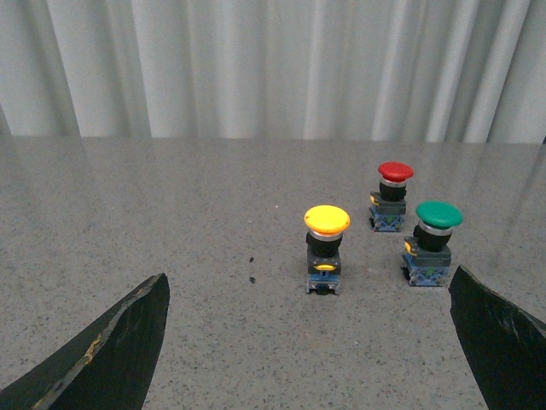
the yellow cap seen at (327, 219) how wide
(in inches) Around 1.5 inches
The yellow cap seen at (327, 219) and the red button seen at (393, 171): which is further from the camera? The red button
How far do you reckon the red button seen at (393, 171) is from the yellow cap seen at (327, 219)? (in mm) Around 129 millimeters
